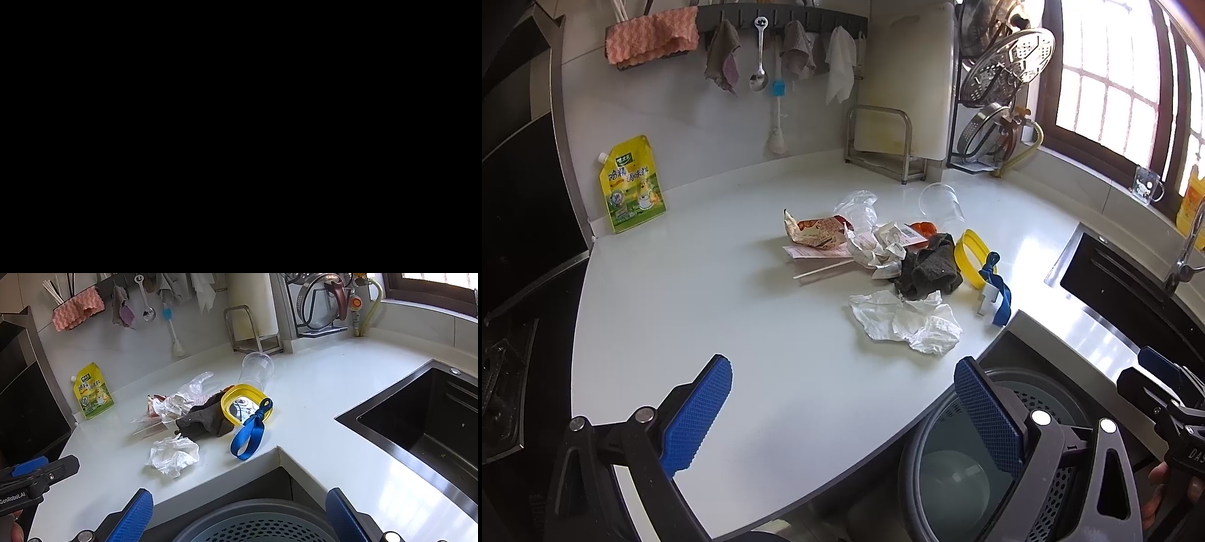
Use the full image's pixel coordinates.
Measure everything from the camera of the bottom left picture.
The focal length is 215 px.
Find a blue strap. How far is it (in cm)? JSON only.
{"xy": [249, 435], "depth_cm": 27.1}
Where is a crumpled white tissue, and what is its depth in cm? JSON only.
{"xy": [174, 455], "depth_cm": 29.7}
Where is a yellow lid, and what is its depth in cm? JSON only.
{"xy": [247, 404], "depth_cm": 33.6}
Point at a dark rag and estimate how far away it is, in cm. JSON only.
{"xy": [205, 421], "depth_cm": 30.3}
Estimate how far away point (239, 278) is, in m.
0.530
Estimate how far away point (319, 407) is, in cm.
32.6
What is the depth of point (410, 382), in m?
0.319
